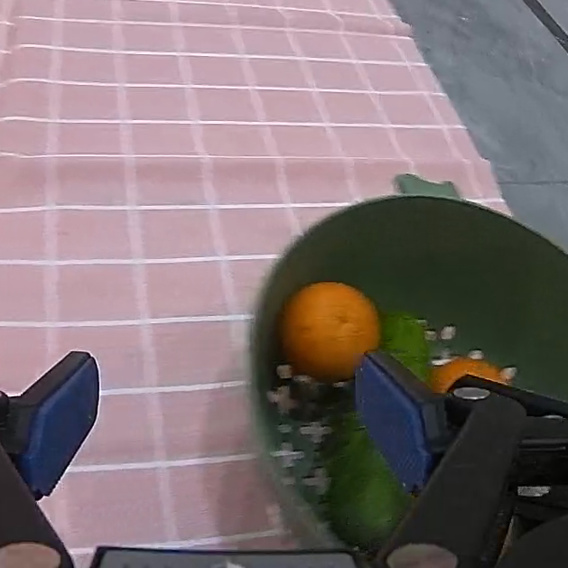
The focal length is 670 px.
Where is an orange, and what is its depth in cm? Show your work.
Position in the image: (330, 321)
Endpoints: (330, 282), (330, 380)
Span in the image = 380 − 282 = 98 px
True span ≈ 4.3 cm
Depth = focal length × true span / span in the image = 670 × 4.3 / 98 = 29.4 cm
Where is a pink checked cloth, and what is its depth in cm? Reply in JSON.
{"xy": [50, 80], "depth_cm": 44.2}
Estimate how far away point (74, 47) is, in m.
0.47
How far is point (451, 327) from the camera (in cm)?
34.5
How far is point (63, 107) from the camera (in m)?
0.43
